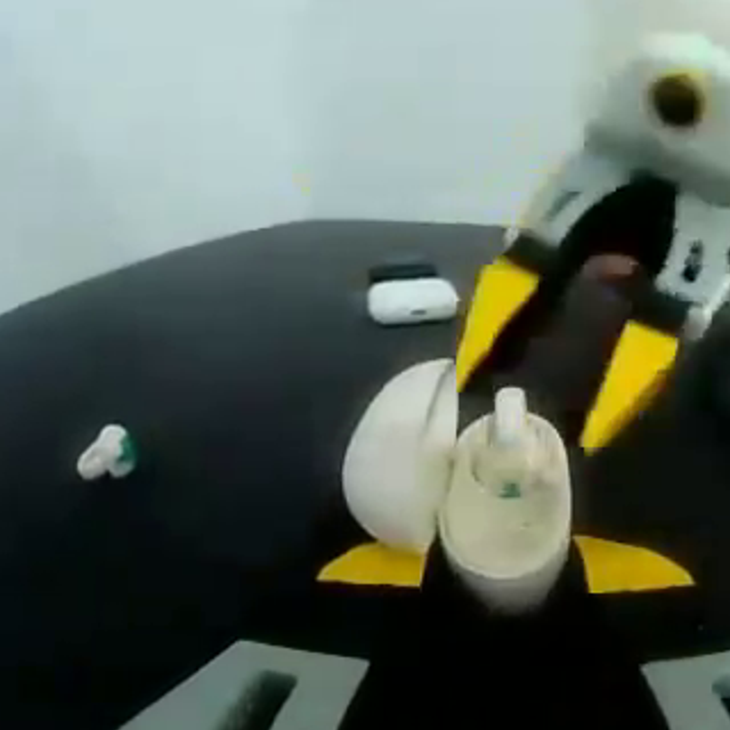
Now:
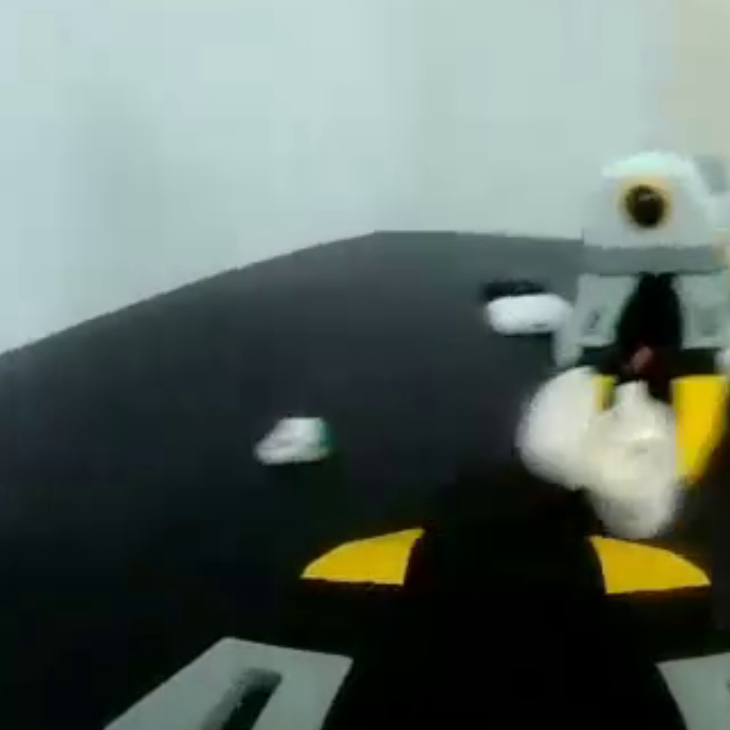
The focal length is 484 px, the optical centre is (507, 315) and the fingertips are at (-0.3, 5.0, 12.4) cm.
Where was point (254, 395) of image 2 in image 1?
[87, 402]
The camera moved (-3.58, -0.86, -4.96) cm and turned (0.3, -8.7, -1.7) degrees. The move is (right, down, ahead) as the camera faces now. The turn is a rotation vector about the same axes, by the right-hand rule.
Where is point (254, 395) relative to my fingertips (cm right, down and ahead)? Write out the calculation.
Match in image 1: (87, 402)
Lens distortion: too large to triangulate
Depth ≈ 25.9 cm
Right of the camera ≈ -15.2 cm
Down from the camera ≈ 4.8 cm
From the fingertips = (right, down, depth) - fingertips = (-15.2, 4.8, 25.9) - (-0.3, 5.0, 12.4) = (-14.9, -0.2, 13.5) cm
Is that point where the fingertips would close? no
